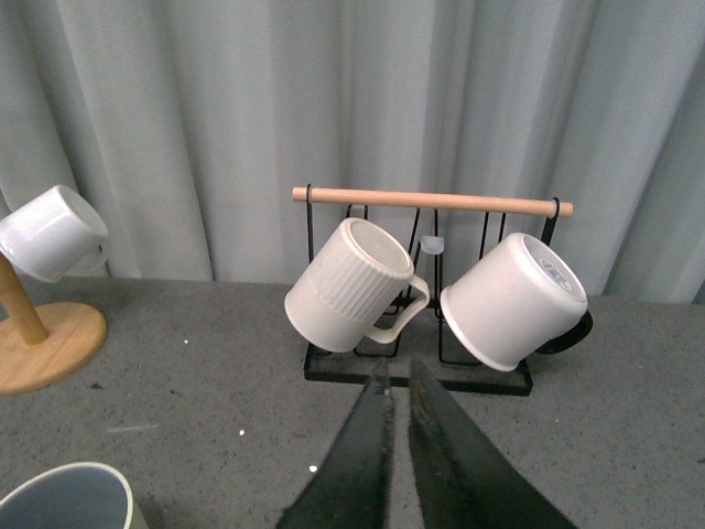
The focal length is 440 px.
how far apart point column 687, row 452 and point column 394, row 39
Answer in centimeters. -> Roughly 46.1 centimeters in a straight line.
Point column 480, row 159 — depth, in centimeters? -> Roughly 51.5 centimeters from the viewpoint.
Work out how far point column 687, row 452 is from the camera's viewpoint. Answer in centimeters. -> Somewhere near 37.7 centimeters.
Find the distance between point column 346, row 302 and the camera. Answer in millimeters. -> Roughly 359 millimeters from the viewpoint.
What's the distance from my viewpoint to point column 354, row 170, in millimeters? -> 527 millimeters.
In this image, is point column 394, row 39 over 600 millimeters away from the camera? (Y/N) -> N.
